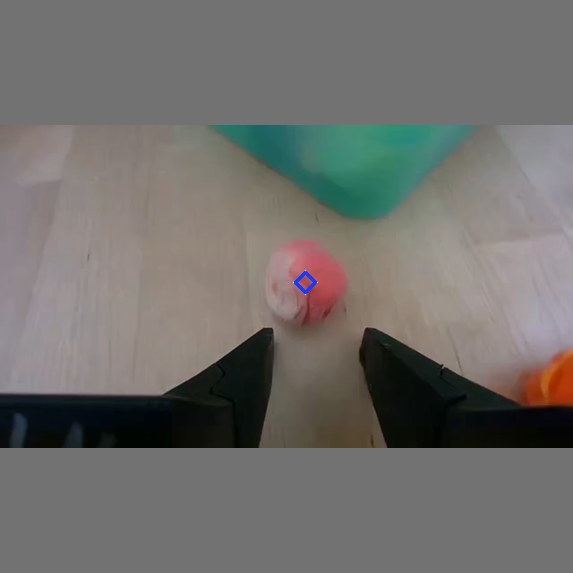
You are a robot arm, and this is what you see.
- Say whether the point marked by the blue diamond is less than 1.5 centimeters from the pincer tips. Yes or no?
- No
